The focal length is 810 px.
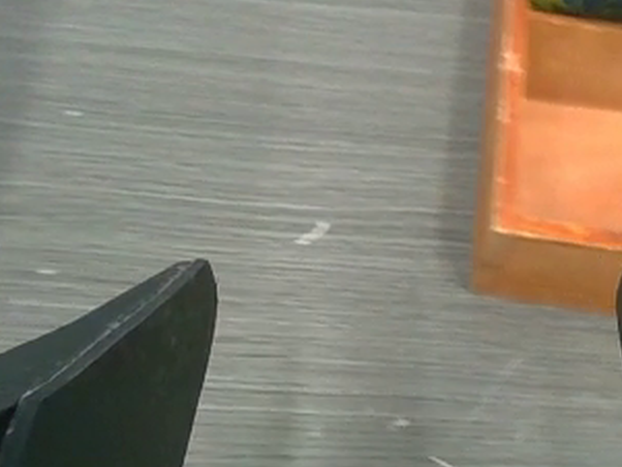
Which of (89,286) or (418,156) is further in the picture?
(418,156)

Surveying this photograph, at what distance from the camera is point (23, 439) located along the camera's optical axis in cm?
8.7

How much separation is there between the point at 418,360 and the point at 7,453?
0.641 feet

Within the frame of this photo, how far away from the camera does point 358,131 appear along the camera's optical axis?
0.31 meters

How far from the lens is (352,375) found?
266 millimetres

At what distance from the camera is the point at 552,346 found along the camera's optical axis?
26.9 cm

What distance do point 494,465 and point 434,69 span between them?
0.16 meters

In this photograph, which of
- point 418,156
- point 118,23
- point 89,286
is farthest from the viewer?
point 118,23

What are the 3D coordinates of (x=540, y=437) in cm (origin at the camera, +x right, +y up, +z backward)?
(7.3, -6.5, -25.5)

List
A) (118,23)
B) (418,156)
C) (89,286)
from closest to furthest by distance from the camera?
(89,286)
(418,156)
(118,23)

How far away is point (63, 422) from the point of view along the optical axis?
0.314 ft

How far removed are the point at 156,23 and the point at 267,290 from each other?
12.6cm

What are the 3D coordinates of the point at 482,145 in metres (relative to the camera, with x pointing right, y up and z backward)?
(0.066, 0.034, -0.306)

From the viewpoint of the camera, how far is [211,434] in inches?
10.15

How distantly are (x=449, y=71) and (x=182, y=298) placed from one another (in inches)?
8.38

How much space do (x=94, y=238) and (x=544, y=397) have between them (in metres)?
0.16

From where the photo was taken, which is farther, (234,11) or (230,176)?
(234,11)

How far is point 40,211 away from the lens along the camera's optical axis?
0.29m

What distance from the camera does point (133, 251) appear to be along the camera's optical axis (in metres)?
0.29

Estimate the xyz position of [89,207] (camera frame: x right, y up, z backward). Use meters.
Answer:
(-0.076, 0.009, -0.294)

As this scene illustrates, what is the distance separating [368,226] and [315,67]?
0.07 meters

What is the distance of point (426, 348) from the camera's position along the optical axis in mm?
269
